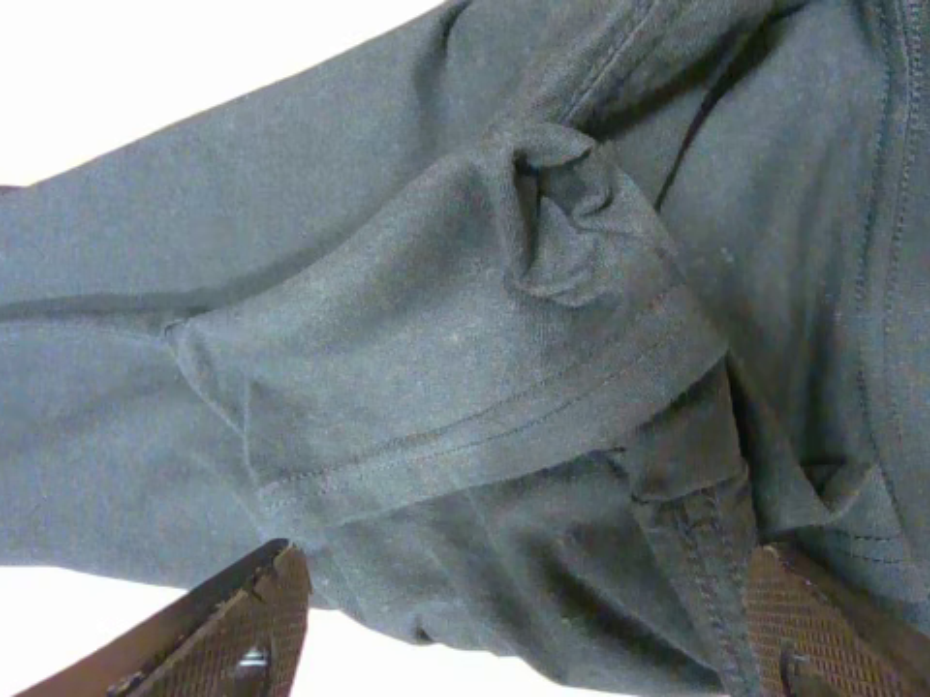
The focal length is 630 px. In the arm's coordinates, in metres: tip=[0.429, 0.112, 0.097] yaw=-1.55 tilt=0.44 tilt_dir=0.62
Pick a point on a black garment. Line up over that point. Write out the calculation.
Black garment: pixel (485, 318)
Spot straight below the gripper: (607, 448)
Offset right in the image ≈ -0.035 m
Offset up in the image ≈ 0.038 m
Image right, in the arm's axes = (cos(yaw), sin(yaw)) = (cos(-1.55), sin(-1.55)) = (0.021, -1.000)
Image up, in the arm's axes = (-sin(yaw), cos(yaw)) = (1.000, 0.021)
Move = offset right × image right + offset up × image up = -0.035 × (0.021, -1.000) + 0.038 × (1.000, 0.021) = (0.037, 0.036) m
Goal = tip + move = (0.429, 0.112) + (0.037, 0.036) = (0.466, 0.148) m
Length of the move = √(0.037² + 0.036²) = 0.052 m
Lined up to begin with (within 0.02 m)? 0.052 ≥ 0.02, so no
